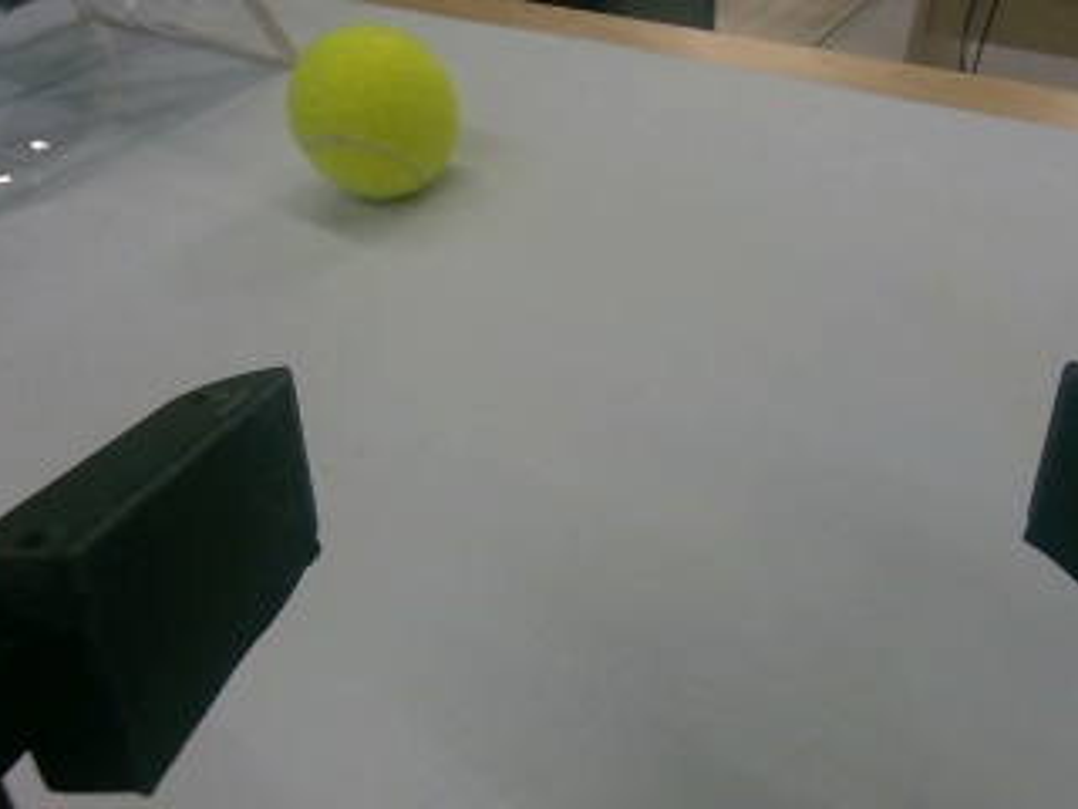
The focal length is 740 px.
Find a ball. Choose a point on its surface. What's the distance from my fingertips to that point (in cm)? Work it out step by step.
Where the fingertips would meet: pixel (676, 446), depth ≈ 11.2 cm
Ball: pixel (375, 112), depth ≈ 27.7 cm
Forward = object depth − fingertip depth = 27.7 − 11.2 = 16.5 cm
Right of the fingertips ≈ -10.1 cm
Down from the fingertips ≈ -11.7 cm
Distance = √(forward² + right² + down²) = √(16.5² + (-10.1)² + (-11.7)²) = 22.6 cm
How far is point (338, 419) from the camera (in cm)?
22.5
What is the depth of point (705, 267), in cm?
27.2
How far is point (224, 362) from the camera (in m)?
0.246
